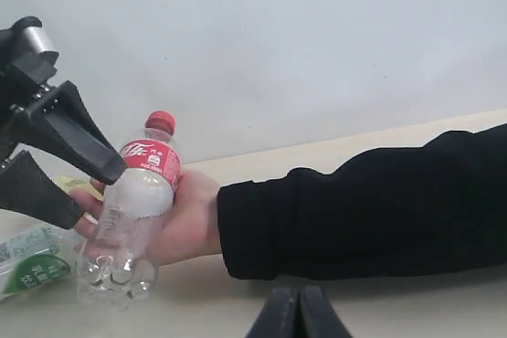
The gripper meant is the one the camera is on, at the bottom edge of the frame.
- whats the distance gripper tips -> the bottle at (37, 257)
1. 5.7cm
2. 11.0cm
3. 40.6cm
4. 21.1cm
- 3
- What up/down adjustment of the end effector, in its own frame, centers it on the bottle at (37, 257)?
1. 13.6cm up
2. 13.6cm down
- 2
